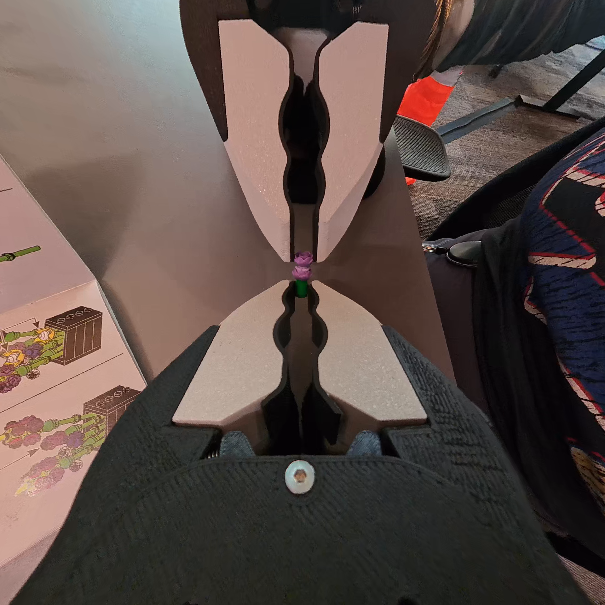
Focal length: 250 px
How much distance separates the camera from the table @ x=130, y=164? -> Approx. 17.0cm
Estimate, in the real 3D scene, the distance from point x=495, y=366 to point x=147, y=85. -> Approx. 33.1cm
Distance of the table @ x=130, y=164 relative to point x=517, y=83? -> Approx. 286.6cm
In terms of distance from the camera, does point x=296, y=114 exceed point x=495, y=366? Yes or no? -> No
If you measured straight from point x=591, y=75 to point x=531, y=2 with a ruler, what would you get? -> Approx. 248.4cm
